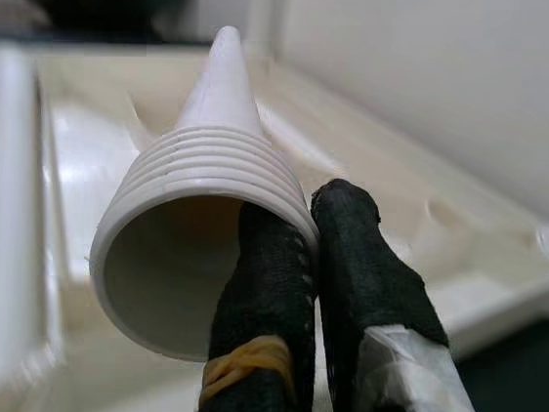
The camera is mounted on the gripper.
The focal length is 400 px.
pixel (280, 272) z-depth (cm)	6.3
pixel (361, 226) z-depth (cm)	7.5
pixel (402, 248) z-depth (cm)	25.1
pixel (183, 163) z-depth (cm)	7.1
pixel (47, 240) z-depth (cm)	19.7
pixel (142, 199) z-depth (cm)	6.8
